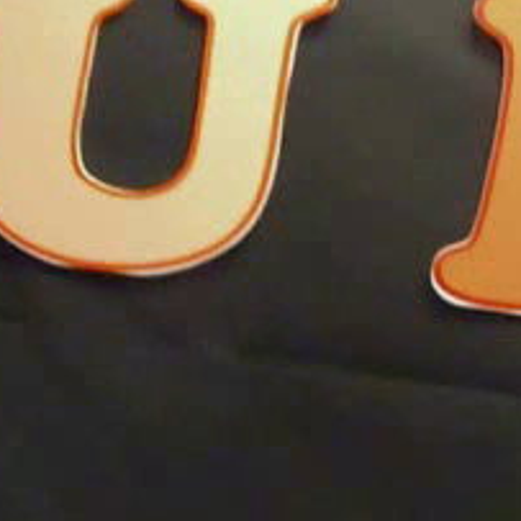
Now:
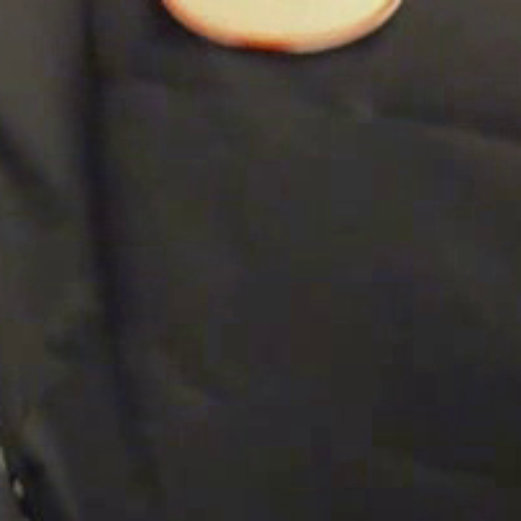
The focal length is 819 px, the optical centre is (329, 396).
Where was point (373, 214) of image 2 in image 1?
[232, 455]
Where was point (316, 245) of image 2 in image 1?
[169, 491]
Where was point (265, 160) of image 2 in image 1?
[105, 395]
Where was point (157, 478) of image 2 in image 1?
out of view
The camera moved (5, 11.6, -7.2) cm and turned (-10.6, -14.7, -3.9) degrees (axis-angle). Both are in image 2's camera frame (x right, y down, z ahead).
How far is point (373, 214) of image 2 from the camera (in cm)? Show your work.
Match in image 1: (232, 455)
Lens distortion: too large to triangulate
Depth by eye ≈ 70.4 cm
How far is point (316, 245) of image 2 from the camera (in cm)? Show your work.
Match in image 1: (169, 491)
Lens distortion: too large to triangulate
Depth by eye ≈ 72.6 cm
